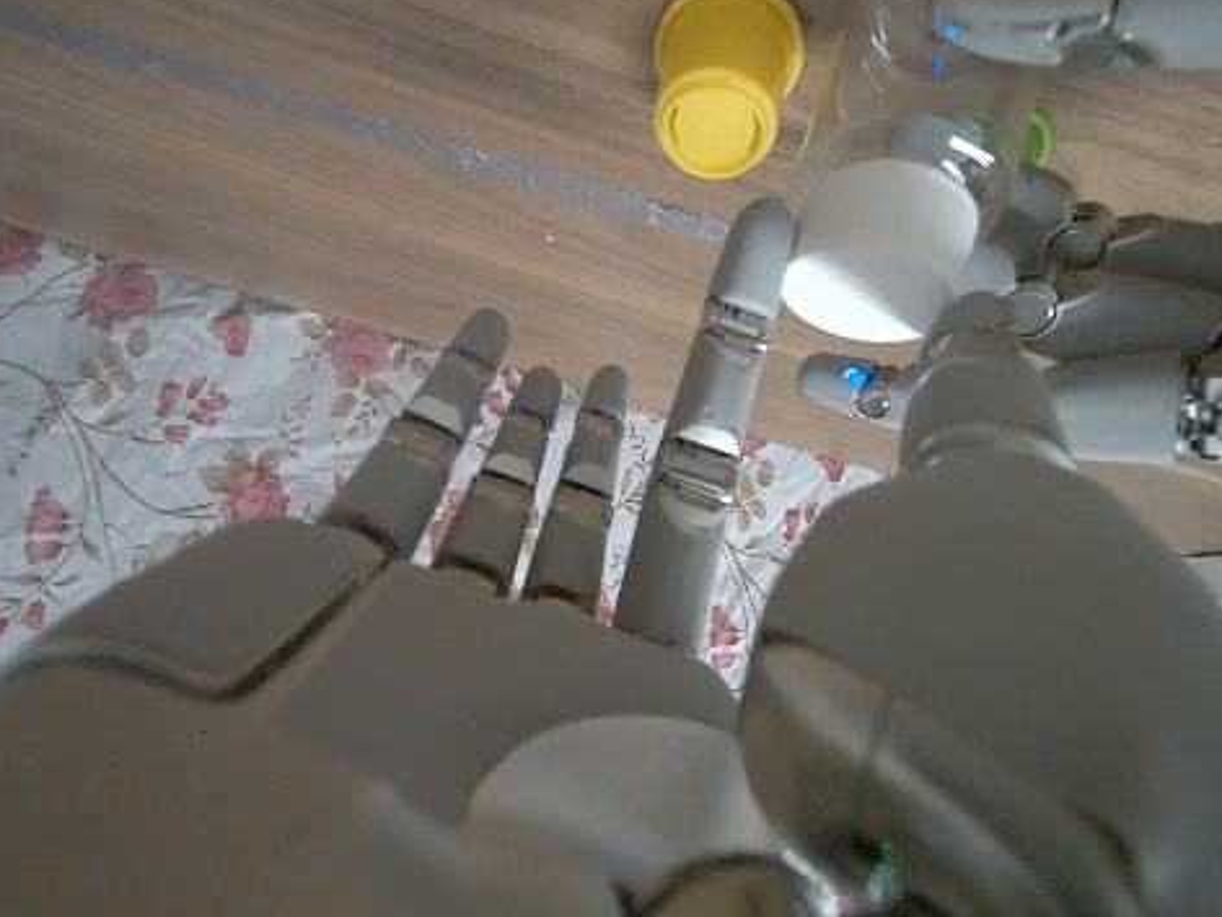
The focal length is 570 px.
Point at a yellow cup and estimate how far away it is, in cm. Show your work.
Position in the image: (728, 45)
Edge pixels: (658, 82), (793, 82)
Apparent size = 793 − 658 = 135 px
Real size ≈ 4.7 cm
Distance from the camera = focal length × real size / apparent size = 570 × 4.7 / 135 = 19.8 cm
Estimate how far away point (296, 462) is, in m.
0.504
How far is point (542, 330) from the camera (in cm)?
44.9
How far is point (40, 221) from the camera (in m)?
0.456
